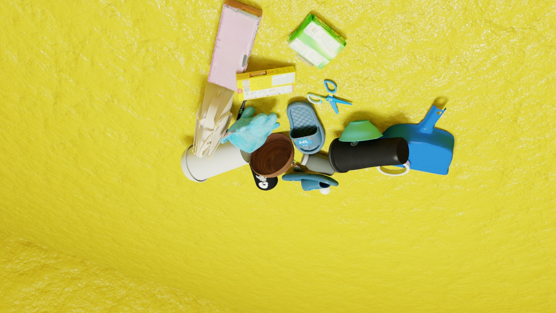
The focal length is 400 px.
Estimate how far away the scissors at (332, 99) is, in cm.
107.8
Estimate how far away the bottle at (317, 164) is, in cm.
127.3
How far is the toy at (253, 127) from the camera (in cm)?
115.4
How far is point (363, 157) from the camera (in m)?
1.068
